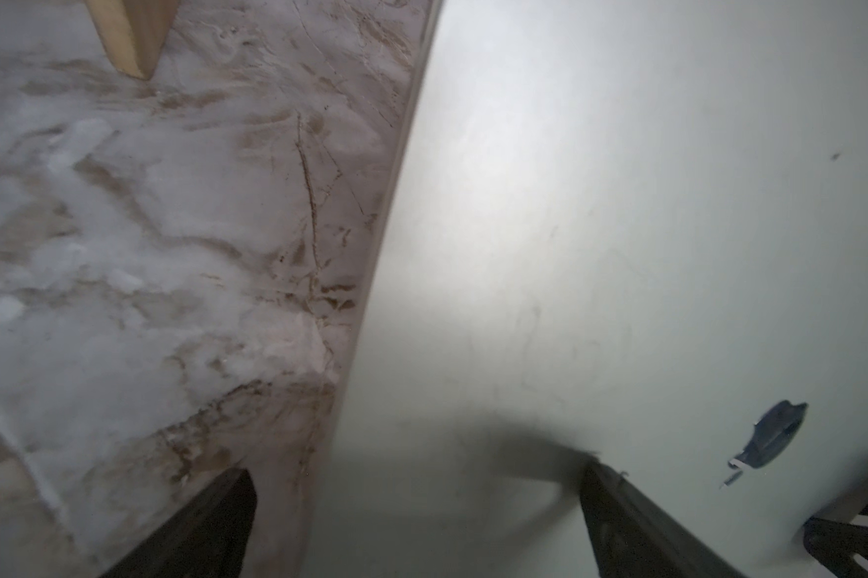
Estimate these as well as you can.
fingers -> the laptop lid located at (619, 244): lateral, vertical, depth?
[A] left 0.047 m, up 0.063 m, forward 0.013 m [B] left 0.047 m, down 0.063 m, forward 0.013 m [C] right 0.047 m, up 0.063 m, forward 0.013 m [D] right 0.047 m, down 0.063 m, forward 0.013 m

C

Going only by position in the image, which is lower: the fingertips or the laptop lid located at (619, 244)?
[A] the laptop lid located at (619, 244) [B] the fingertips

B

